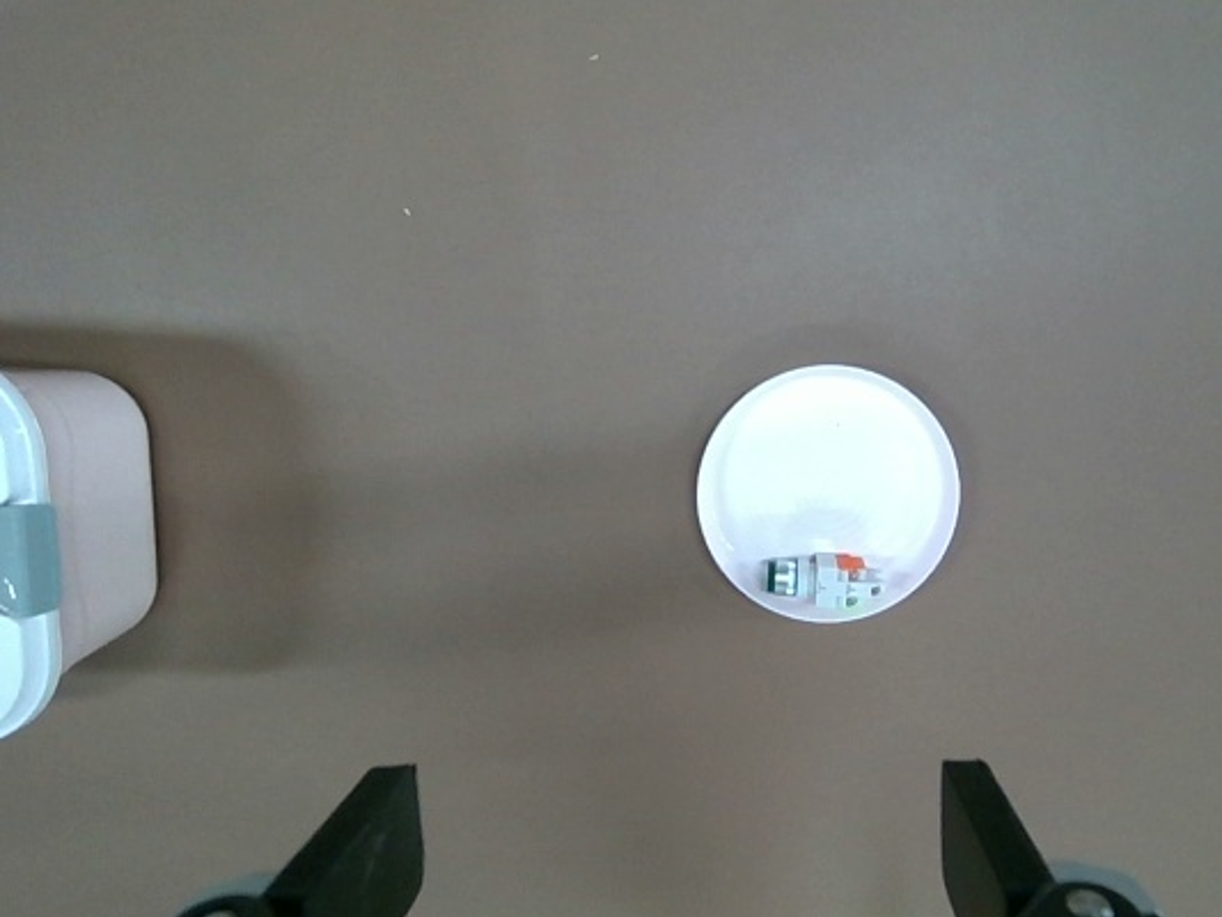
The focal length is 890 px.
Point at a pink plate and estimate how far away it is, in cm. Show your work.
Pixel: (824, 480)
Opposite edges: (698, 494), (959, 494)
Span in pixels = 959 − 698 = 261 px
Real span ≈ 18.6 cm
Distance = focal length × real span / span in pixels = 890 × 18.6 / 261 = 63.4 cm
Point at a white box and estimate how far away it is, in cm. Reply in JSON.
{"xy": [60, 546], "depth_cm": 52.3}
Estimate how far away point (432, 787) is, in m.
0.69
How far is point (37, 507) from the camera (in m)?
0.50
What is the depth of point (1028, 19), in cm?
58.9
